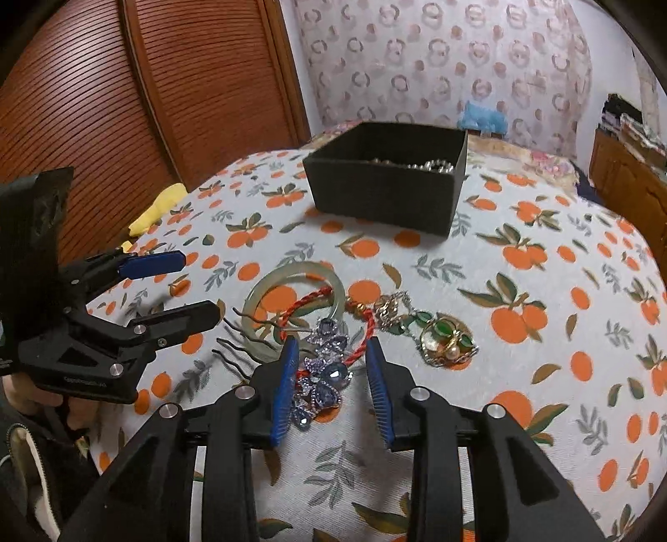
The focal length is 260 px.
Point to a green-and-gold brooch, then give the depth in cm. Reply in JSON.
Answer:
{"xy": [446, 338], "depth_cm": 13.5}

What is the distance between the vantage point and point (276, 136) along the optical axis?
1.126 m

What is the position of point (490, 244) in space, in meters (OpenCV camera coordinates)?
(0.126, -0.029, 0.176)

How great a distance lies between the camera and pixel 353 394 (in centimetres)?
12.6

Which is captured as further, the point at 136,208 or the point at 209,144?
the point at 209,144

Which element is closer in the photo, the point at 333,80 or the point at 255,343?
the point at 255,343

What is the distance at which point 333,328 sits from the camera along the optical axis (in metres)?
0.149

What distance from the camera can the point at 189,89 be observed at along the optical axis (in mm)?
630

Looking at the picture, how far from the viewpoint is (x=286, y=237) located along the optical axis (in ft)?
0.743

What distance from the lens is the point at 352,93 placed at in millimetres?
1714

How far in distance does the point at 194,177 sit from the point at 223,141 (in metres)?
0.207

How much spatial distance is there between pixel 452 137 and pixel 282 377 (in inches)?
10.88

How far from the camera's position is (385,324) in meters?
0.150

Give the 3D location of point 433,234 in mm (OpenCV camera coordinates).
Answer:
(82, -38, 194)

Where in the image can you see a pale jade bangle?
[291,308]

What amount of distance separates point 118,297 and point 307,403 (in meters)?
0.270

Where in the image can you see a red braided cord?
(370,329)

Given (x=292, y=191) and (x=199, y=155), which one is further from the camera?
(x=199, y=155)

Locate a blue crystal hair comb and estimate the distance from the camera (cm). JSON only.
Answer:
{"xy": [325, 370], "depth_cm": 12.7}

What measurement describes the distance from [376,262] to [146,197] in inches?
35.09

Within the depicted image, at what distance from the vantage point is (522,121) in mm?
1208

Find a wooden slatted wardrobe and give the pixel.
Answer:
[146,91]

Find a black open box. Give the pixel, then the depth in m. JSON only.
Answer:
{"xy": [387, 183], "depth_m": 0.180}
